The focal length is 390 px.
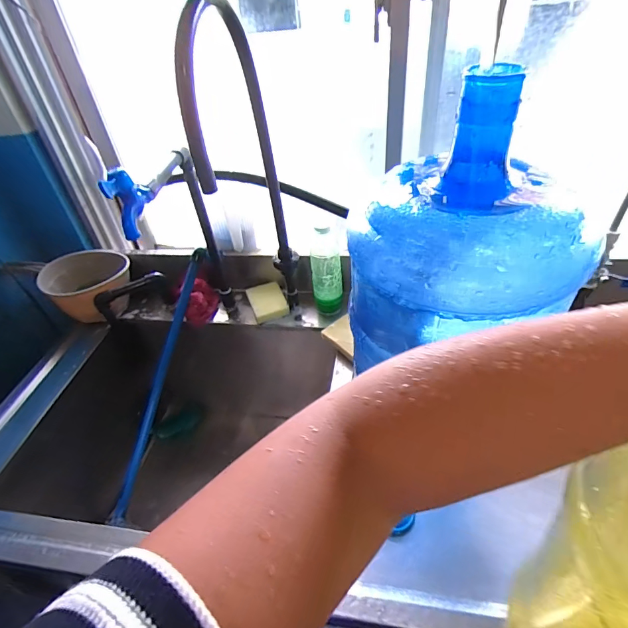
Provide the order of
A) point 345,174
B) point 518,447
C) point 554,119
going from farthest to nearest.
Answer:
point 345,174 → point 554,119 → point 518,447

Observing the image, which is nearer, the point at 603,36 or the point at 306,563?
the point at 306,563

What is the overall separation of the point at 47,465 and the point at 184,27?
0.731 meters

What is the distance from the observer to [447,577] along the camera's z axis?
499mm

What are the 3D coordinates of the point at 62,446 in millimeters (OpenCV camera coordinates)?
(-470, 247, 724)

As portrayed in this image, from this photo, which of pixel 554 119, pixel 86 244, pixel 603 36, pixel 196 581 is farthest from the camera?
pixel 86 244

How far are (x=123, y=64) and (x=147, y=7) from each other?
0.144 meters

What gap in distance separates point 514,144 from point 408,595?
0.732 metres

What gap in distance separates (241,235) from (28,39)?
518mm

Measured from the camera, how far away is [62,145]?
0.816 m

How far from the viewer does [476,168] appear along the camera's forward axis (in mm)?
369

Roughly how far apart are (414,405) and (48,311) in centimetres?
91.9

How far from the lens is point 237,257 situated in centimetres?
85.5

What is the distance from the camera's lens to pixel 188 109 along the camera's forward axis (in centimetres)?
41.2

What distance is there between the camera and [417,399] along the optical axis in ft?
0.588

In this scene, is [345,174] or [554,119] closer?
[554,119]

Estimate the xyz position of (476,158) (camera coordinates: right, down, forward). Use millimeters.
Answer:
(153, -146, 364)

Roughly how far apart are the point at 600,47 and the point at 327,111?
17.67 inches

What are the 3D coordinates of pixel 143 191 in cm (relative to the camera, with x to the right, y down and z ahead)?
(-23.6, -17.0, 53.7)

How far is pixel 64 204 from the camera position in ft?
2.830

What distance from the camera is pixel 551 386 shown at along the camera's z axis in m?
0.169

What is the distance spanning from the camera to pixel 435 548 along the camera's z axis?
50.5cm

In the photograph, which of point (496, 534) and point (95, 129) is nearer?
point (496, 534)
